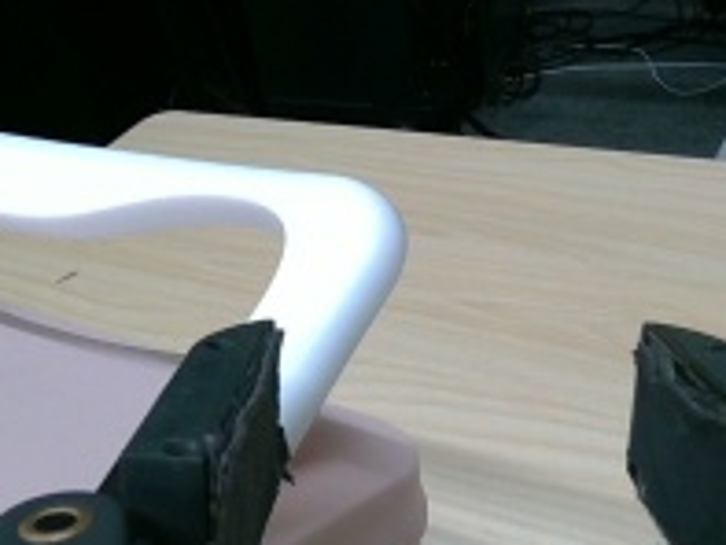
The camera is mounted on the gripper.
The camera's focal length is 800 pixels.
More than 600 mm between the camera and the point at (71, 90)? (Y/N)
Y
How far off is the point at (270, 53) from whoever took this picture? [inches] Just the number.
68.7
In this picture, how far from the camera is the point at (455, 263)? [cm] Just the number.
46.9
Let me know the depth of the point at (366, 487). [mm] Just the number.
148
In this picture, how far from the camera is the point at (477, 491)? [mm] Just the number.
340
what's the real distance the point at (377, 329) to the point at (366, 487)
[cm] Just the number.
28.9
